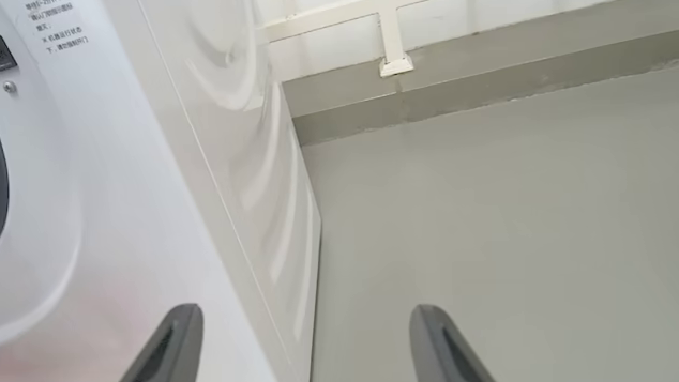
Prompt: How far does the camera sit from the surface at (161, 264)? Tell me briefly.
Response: The distance from the camera to the surface at (161, 264) is 43.7 centimeters.

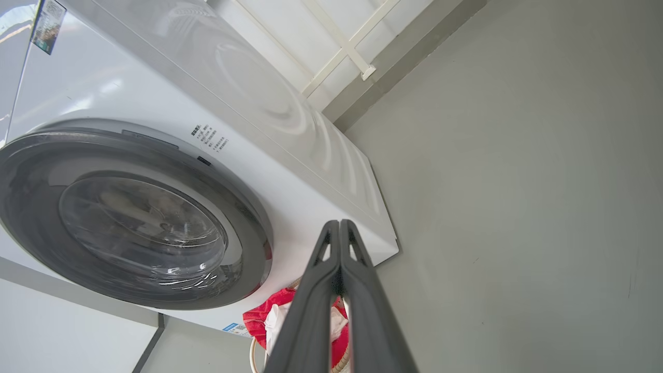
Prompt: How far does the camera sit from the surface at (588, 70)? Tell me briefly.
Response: The distance from the camera to the surface at (588, 70) is 52.1 centimeters.

